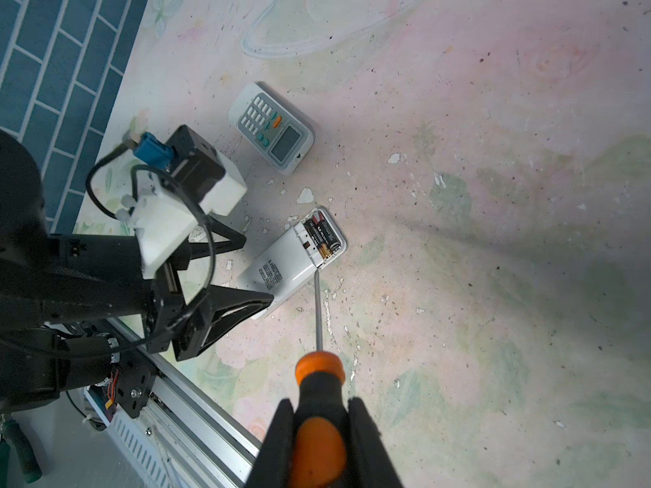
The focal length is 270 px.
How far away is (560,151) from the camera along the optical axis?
8.73 inches

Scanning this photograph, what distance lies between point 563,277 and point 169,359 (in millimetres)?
432

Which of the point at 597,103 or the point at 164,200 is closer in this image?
the point at 164,200

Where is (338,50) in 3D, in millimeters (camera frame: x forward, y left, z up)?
(327, -14, 208)

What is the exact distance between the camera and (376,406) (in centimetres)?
24.3

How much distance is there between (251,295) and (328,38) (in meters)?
0.295

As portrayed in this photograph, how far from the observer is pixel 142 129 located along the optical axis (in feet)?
1.557

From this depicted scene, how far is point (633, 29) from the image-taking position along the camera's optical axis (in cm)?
21.8

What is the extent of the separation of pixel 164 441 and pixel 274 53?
49.0 cm

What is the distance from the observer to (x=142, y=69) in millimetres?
506

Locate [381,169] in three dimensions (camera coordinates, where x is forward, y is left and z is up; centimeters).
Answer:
(28.0, -5.5, 6.9)

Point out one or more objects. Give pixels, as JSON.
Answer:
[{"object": "screwdriver", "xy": [318, 371]}]

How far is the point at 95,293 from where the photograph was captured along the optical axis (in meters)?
0.162

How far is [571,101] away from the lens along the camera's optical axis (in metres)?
0.225

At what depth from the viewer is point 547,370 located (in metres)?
0.200

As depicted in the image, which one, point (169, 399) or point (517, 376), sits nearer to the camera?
point (517, 376)

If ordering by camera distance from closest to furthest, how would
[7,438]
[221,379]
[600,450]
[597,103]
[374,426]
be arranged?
1. [374,426]
2. [600,450]
3. [597,103]
4. [221,379]
5. [7,438]

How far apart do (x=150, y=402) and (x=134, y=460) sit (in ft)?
0.249
